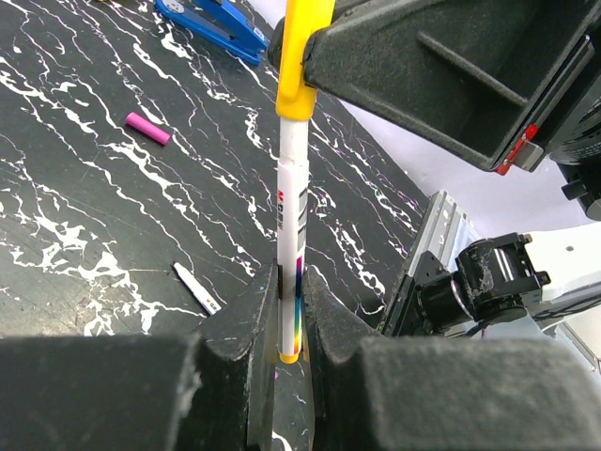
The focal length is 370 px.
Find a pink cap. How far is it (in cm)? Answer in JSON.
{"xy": [148, 128], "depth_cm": 35.7}
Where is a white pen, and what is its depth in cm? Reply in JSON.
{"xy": [292, 188], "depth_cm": 11.6}
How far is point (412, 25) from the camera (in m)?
0.100
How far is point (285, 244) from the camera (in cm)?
12.9
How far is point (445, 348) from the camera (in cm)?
3.4
